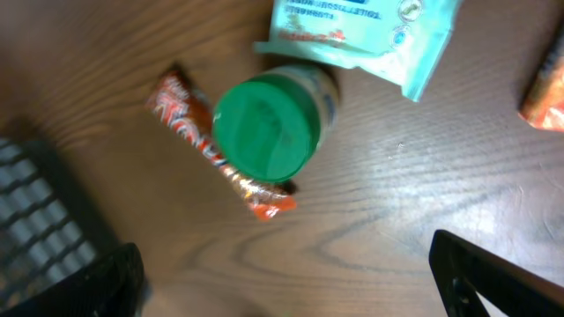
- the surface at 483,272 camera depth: 6.8cm
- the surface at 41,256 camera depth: 36.4cm
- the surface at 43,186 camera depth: 39.0cm
